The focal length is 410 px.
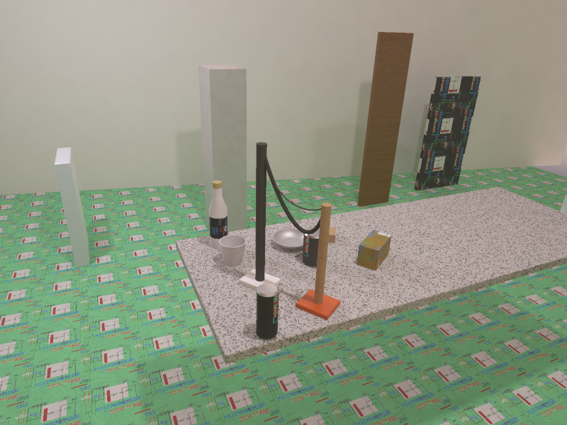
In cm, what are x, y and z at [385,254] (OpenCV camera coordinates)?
(34.0, 14.0, 135.4)

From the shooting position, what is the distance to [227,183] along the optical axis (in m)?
2.92

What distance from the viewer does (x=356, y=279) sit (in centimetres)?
124.1

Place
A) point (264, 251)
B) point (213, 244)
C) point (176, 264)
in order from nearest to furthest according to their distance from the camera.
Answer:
point (264, 251) → point (213, 244) → point (176, 264)

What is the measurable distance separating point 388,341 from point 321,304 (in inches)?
47.29

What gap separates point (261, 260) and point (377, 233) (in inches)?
17.09

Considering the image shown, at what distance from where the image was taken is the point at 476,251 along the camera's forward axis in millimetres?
1429

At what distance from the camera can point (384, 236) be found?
4.412 ft

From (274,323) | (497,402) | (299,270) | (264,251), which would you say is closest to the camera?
(274,323)

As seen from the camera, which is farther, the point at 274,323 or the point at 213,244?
the point at 213,244

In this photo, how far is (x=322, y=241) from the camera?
1.02 meters

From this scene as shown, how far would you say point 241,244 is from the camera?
131.1 centimetres

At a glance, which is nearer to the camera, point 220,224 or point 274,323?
point 274,323

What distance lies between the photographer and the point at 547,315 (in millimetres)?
2369

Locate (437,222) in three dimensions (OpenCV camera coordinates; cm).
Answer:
(61.7, 4.1, 163.1)

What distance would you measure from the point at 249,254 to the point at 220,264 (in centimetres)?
11.0

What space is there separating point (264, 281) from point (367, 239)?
0.37 metres

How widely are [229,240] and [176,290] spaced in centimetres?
130.7

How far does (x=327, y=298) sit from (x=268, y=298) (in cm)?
25.0

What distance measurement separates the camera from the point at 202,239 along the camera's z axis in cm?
144.1

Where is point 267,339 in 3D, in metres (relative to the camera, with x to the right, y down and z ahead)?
(-0.038, 0.307, 0.982)

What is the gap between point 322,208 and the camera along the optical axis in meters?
0.99
